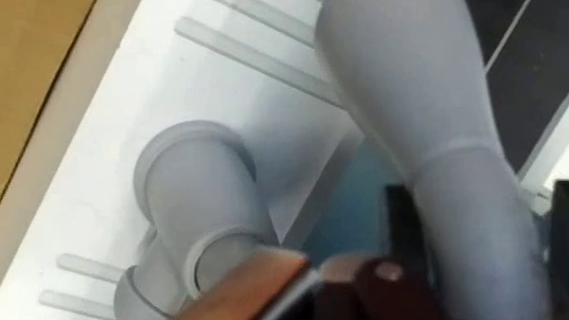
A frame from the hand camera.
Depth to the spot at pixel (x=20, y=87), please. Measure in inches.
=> Looks like 15 in.
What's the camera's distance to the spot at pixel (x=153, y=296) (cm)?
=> That's 29 cm.
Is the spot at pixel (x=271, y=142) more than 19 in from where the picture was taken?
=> no
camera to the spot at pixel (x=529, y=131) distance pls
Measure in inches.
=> Its depth is about 9 in.
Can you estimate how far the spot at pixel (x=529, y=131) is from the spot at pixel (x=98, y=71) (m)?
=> Roughly 0.16 m in a straight line.
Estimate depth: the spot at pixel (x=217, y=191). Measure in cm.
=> It's 28 cm away.
